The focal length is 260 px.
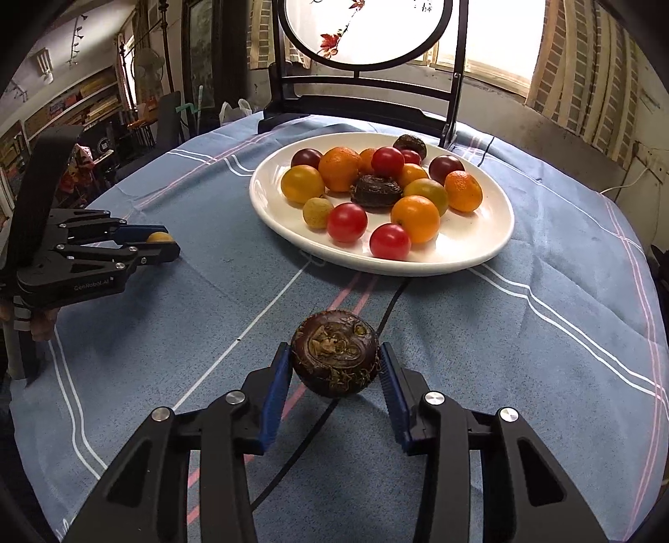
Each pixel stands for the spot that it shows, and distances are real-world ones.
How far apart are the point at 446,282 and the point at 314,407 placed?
0.418 feet

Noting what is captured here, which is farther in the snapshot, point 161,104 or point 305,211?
point 161,104

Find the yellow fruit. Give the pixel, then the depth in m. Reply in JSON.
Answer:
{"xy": [159, 237], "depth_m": 0.184}

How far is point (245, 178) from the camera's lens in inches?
11.33

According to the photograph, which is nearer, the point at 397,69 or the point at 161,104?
the point at 397,69

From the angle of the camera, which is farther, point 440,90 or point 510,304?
point 440,90

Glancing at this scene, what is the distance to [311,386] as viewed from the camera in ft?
0.362

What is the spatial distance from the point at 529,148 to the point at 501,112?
180 millimetres

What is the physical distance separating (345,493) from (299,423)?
4.6cm

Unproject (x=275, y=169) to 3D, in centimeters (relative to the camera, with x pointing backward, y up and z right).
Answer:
(-24.9, 12.2, -6.5)

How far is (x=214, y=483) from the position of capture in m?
0.041

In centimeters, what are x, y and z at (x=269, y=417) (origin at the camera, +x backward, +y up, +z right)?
(-7.3, -4.3, -2.2)

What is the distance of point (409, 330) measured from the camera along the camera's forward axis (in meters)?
0.155

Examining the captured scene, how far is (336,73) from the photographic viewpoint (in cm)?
93.3

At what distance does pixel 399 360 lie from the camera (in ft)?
0.465

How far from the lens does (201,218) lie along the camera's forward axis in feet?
0.781

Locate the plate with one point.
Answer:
[268, 201]

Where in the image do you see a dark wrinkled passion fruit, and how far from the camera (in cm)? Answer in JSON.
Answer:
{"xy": [335, 353], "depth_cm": 10.7}

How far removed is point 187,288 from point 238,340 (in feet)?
0.227

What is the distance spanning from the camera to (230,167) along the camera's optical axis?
1.006 feet

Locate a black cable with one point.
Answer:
(486, 151)
